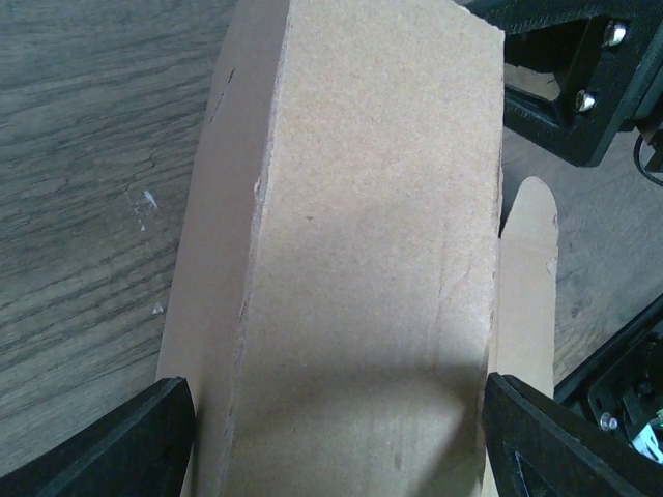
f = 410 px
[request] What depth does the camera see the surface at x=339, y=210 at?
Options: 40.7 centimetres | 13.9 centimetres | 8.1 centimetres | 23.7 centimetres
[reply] 8.1 centimetres
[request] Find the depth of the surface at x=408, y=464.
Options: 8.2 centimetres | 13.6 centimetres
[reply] 8.2 centimetres
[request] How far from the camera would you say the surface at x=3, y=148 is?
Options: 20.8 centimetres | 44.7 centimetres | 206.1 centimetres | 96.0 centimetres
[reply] 20.8 centimetres
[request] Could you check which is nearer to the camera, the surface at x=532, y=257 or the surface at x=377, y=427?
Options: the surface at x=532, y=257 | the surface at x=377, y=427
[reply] the surface at x=377, y=427
